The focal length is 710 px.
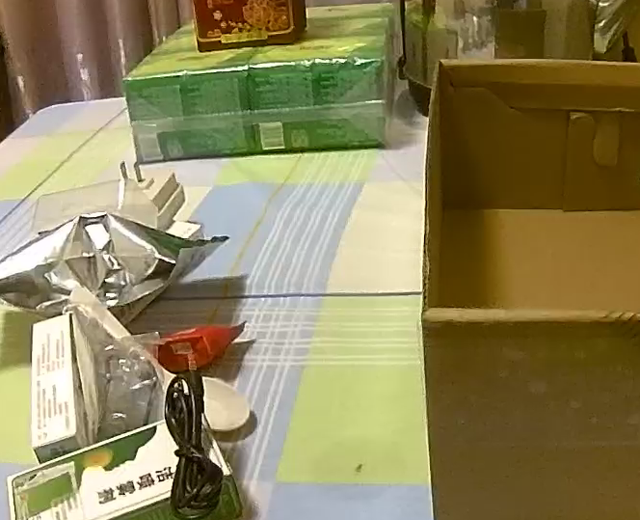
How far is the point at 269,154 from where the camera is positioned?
0.72m

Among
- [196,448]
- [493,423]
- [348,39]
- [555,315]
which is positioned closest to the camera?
[555,315]

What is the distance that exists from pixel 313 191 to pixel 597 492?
41.6 cm

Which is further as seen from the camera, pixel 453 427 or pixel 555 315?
pixel 453 427

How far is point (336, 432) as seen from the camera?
38.7cm

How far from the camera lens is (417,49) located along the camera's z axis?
75.3cm

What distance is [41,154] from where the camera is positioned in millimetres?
817

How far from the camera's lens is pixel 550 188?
558mm

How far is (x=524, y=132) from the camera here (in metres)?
0.54

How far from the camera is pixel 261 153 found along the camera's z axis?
0.72m

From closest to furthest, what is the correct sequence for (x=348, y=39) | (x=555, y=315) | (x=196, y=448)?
1. (x=555, y=315)
2. (x=196, y=448)
3. (x=348, y=39)

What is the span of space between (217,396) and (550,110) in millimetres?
321

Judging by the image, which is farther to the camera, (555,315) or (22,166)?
(22,166)

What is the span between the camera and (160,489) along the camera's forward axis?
0.32 m

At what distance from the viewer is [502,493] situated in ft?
0.93

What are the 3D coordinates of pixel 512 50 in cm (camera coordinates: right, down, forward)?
(18.7, -21.8, 69.8)

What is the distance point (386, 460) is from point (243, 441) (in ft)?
0.27

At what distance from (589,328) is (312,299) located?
28.5 cm

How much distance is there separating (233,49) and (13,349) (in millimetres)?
384

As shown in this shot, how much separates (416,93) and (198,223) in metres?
0.30

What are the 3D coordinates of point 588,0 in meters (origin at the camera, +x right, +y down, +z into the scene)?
(0.254, -0.269, 0.657)

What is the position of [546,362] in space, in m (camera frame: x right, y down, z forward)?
(0.081, 0.036, 0.246)

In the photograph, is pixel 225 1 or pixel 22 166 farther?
pixel 22 166
